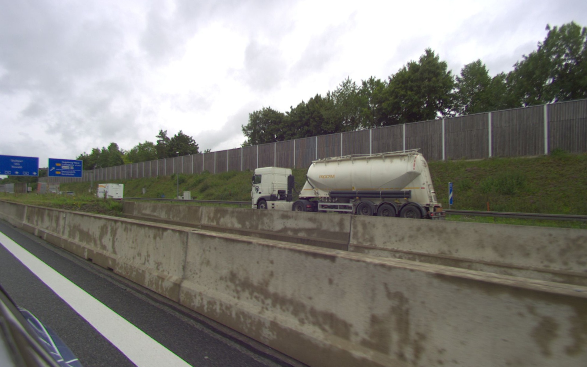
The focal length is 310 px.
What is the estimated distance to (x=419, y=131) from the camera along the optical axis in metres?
32.6

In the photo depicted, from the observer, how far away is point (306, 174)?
2317 cm

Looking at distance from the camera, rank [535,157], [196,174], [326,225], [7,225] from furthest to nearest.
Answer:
[196,174] → [535,157] → [7,225] → [326,225]

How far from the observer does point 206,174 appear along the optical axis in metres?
58.2

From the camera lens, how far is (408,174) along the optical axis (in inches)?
625

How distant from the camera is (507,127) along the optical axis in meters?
27.5

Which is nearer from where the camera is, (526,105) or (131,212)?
(131,212)

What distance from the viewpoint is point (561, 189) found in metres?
21.0

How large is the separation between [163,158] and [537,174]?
241ft

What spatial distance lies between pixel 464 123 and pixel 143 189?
191 ft

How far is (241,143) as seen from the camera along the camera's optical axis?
57.6 metres

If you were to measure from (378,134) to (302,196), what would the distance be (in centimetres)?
1701

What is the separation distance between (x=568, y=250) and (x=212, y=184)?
4817 cm

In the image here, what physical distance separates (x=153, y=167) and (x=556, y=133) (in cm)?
7467

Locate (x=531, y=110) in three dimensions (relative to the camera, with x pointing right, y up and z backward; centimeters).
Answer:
(2098, 606, -2641)

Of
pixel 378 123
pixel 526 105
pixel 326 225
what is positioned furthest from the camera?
pixel 378 123

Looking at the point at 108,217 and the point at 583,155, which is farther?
the point at 583,155

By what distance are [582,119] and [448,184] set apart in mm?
18588

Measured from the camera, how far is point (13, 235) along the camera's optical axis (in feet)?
33.6

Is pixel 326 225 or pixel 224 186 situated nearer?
pixel 326 225

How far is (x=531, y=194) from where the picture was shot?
71.4ft

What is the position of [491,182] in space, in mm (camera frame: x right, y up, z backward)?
(15622, 12, -23567)

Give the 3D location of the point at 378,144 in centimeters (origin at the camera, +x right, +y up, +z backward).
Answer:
(1044, 432, -3567)
